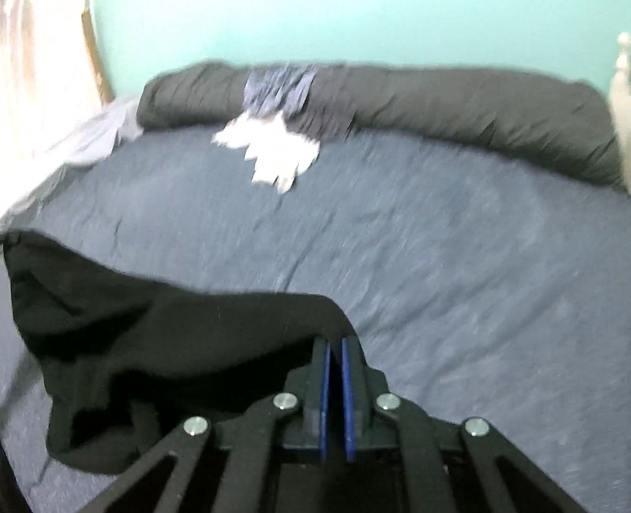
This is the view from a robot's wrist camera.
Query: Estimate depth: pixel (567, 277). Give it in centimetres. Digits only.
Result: 33.6
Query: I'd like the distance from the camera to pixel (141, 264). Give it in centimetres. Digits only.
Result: 45.7
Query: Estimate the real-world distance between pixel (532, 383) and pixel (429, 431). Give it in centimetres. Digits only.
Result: 30.6
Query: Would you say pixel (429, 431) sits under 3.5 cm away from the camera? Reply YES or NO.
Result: NO
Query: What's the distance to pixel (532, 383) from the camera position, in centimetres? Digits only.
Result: 24.1
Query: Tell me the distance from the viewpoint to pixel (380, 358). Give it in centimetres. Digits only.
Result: 30.4
